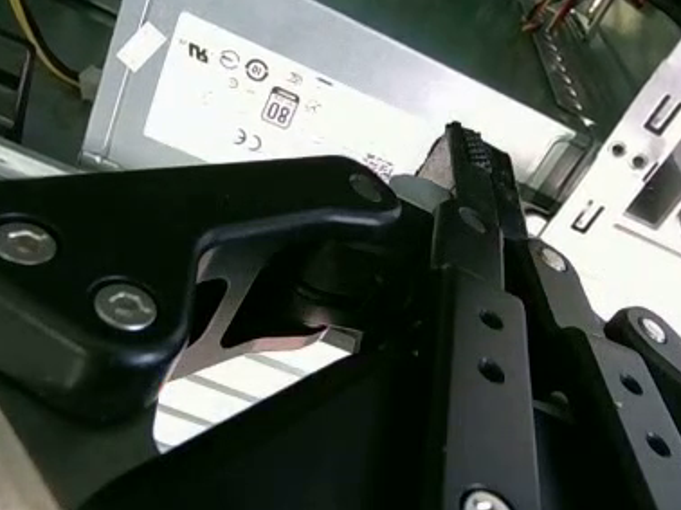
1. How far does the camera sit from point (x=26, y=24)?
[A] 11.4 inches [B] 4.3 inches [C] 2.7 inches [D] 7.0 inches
A
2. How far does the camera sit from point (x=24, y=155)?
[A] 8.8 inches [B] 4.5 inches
A
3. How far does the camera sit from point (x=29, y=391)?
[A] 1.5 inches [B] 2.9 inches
B
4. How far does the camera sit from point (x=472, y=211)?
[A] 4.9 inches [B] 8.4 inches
A
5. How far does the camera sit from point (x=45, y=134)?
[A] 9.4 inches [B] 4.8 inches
A
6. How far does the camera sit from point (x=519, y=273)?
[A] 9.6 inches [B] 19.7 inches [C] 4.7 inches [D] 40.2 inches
C
